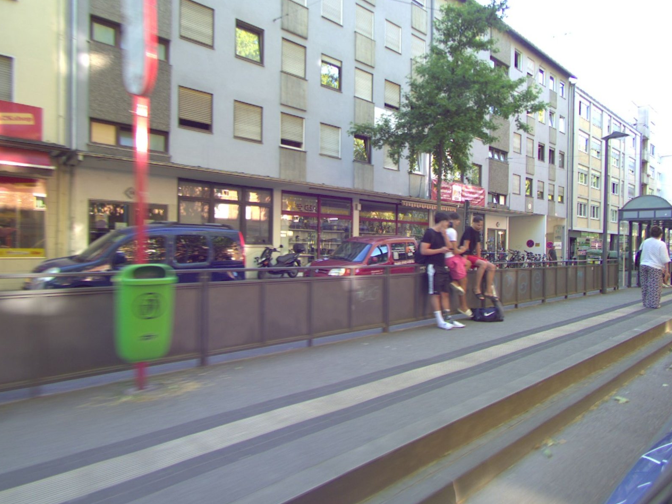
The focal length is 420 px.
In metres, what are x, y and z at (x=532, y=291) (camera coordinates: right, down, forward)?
(4.34, 0.85, 9.58)

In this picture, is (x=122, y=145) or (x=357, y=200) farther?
(x=357, y=200)

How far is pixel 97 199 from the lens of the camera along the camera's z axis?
38.4 feet

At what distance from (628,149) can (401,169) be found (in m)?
38.5

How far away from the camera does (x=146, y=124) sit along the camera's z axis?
3.40 meters

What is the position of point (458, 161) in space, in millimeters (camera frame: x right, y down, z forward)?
(4786, -3421, 16774)

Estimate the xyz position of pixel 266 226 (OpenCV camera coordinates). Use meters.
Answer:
(-2.63, -0.92, 15.79)

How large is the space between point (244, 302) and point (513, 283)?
6369mm

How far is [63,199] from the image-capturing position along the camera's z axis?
11.1 m

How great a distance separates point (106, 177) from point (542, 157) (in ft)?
98.5

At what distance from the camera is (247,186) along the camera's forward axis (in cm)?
1505

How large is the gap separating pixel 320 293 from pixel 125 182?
951 cm

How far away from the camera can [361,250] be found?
13.6 m

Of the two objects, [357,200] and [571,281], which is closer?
[571,281]

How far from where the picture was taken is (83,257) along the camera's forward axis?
765 cm

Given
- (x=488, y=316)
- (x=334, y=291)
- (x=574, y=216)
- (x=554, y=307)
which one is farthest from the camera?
(x=574, y=216)

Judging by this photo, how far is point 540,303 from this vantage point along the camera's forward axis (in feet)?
31.6

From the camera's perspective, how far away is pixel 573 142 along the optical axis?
117 ft

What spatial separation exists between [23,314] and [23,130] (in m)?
9.01

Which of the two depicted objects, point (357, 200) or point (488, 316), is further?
point (357, 200)

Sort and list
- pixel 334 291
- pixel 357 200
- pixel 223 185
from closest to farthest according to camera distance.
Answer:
pixel 334 291, pixel 223 185, pixel 357 200

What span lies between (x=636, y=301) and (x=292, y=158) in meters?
11.5

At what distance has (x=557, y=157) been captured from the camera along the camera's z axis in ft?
111
